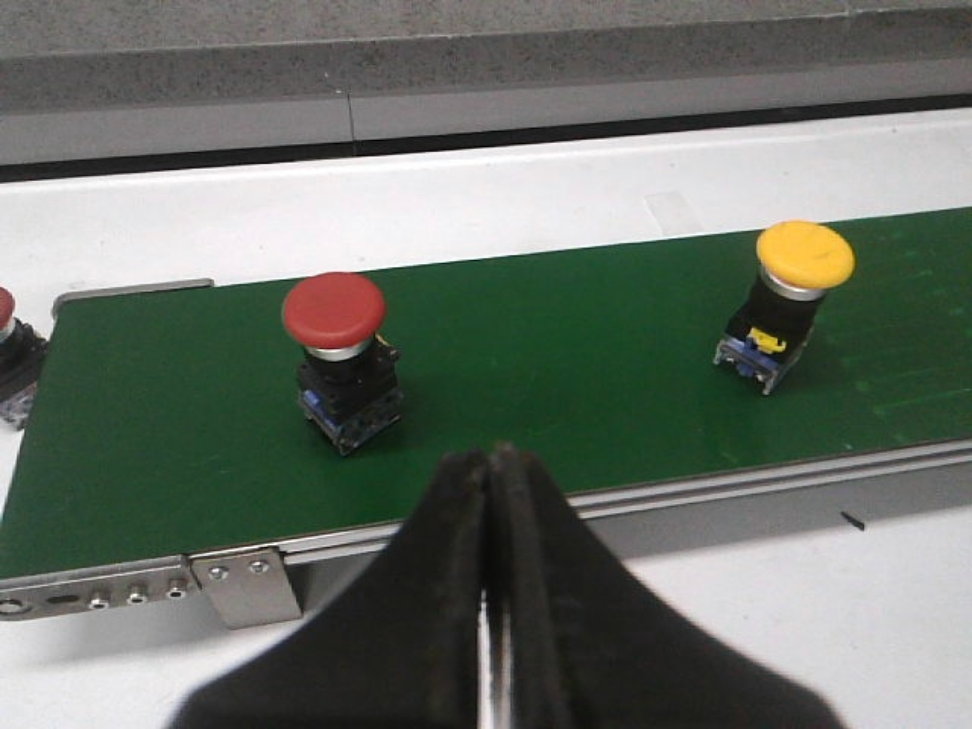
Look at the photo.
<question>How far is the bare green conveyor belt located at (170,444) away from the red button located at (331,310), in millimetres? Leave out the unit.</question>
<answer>105</answer>
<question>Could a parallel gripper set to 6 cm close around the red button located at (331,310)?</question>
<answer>yes</answer>
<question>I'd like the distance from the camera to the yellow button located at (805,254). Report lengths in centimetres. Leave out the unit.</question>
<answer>30.5</answer>
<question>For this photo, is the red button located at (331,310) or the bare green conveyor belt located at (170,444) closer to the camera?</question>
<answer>red button</answer>
